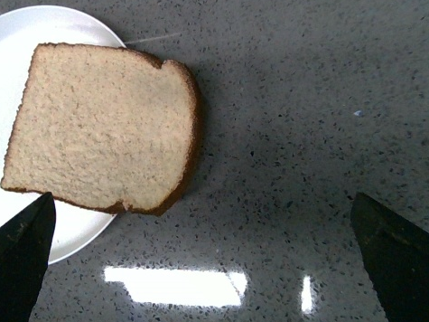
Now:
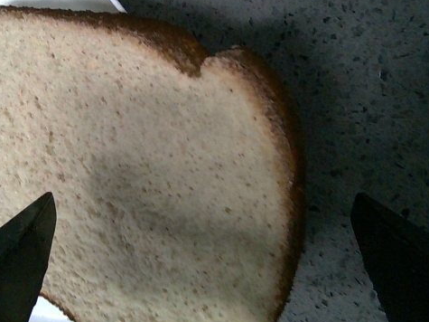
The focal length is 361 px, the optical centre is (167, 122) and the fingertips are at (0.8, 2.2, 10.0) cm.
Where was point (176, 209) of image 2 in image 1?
[143, 130]
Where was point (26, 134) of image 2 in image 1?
[61, 106]
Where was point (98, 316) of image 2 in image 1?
[92, 197]
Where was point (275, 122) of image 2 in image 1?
[189, 84]
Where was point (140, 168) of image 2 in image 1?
[127, 113]
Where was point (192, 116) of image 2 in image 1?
[156, 86]
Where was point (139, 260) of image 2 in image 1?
[121, 159]
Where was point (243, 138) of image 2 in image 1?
[176, 93]
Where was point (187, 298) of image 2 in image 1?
[144, 173]
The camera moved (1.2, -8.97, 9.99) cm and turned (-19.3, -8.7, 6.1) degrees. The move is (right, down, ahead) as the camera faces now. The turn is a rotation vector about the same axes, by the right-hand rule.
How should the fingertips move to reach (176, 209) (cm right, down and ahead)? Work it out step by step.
In image 1: (143, 130)
Lens distortion: small
With the camera's turn undone = (143, 130) rotated by (19.3, 8.7, -6.1) degrees = (193, 4)
Parallax in y = 4 - 209 = -205 px
Pixels from centre = 4 - 122 = -118 px
Depth = (focal length × move down - pixels from centre × move ahead) / parallax = (361 × (-8.97) - (-118) × 9.99) / (-205) = (-3238.17 - (-1178.82)) / (-205) = -2059.35 / (-205) = 10.0 cm
Right of the camera = (x - centre x) × depth / focal length = (176 - 167) × 10.0 / 361 = 0.2 cm
Down from the camera = (y - centre y) × depth / focal length = (209 - 122) × 10.0 / 361 = 2.4 cm
Offset = (right, down, depth) - fingertips = (0.2, 2.4, 10.0) - (0.8, 2.2, 10.0) = (-0.6, 0.2, 0.0) cm
Between the fingers? yes
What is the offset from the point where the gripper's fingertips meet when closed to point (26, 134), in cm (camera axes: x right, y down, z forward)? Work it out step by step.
In image 1: (61, 106)
Lens distortion: small
With the camera's turn undone = (61, 106) rotated by (19.3, 8.7, -6.1) degrees = (106, -11)
Parallax in y = -11 - 134 = -145 px
Pixels from centre = -11 - 122 = -133 px
Depth = (focal length × move down - pixels from centre × move ahead) / parallax = (361 × (-8.97) - (-133) × 9.99) / (-145) = (-3238.17 - (-1328.67)) / (-145) = -1909.5 / (-145) = 13.2 cm
Right of the camera = (x - centre x) × depth / focal length = (26 - 167) × 13.2 / 361 = -5.2 cm
Down from the camera = (y - centre y) × depth / focal length = (134 - 122) × 13.2 / 361 = 0.4 cm
Offset = (right, down, depth) - fingertips = (-5.2, 0.4, 13.2) - (0.8, 2.2, 10.0) = (-6.0, -1.8, 3.2) cm
Between the fingers? no
